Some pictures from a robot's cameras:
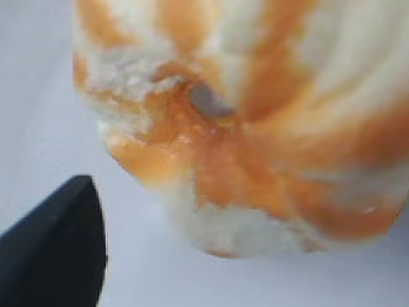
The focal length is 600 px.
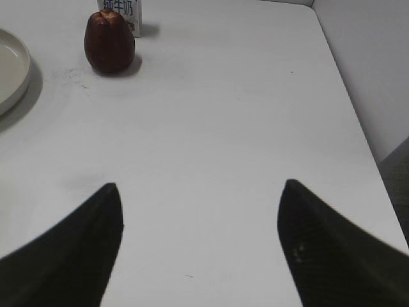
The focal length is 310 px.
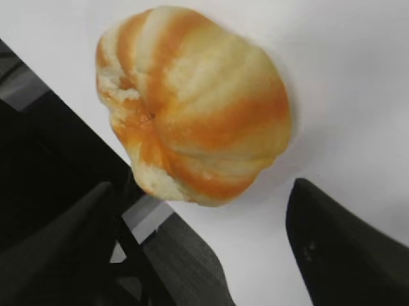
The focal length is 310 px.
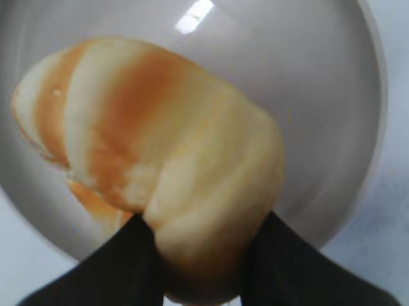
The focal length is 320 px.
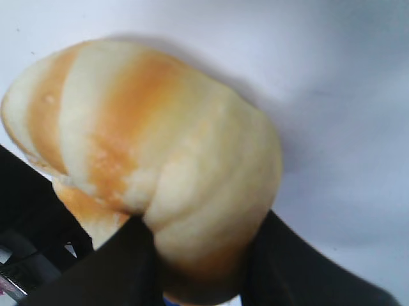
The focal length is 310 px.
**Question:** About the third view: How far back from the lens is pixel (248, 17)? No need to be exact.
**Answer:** 0.14 m

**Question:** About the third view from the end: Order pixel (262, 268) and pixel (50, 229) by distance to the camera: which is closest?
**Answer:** pixel (50, 229)

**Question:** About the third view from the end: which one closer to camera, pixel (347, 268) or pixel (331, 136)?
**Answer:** pixel (347, 268)

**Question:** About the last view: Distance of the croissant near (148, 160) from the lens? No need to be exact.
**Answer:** 0.07 m

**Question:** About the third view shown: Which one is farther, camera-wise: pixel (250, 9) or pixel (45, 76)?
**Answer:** pixel (45, 76)

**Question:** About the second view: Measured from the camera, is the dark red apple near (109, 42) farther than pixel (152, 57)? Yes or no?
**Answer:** no

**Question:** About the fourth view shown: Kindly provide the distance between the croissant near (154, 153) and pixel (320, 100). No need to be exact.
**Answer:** 0.11 m

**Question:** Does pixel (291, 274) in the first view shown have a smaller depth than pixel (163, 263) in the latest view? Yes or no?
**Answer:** no

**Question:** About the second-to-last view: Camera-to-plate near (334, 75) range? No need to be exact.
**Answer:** 0.15 m

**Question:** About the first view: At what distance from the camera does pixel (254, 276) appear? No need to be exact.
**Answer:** 0.21 m

